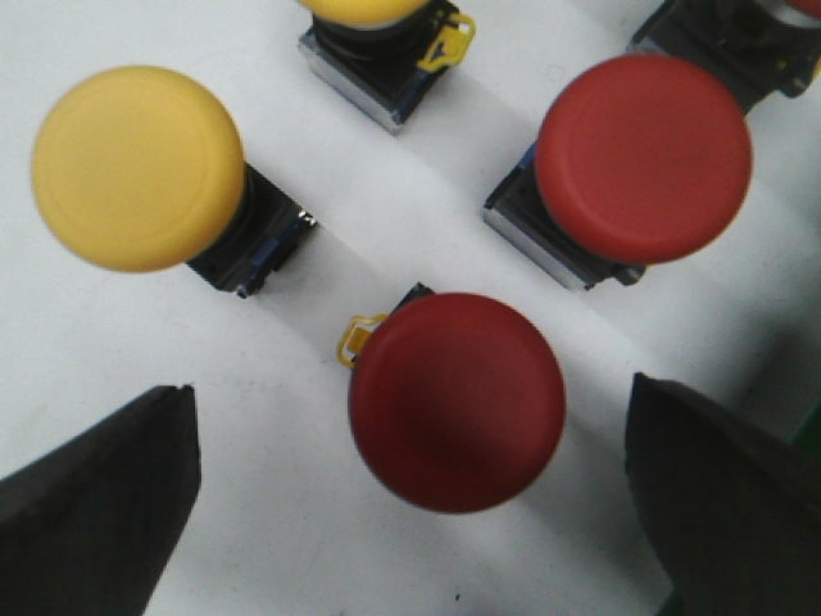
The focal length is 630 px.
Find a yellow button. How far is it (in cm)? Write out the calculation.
Location: (137, 167)
Endpoints: (32, 169), (244, 169)
Span in pixels = 244 − 32 = 212 px
Actual span ≈ 3.7 cm
Depth = focal length × actual span / span in pixels = 630 × 3.7 / 212 = 11.0 cm
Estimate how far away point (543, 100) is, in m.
0.19
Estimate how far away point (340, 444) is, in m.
0.18
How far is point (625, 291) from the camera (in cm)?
18.5
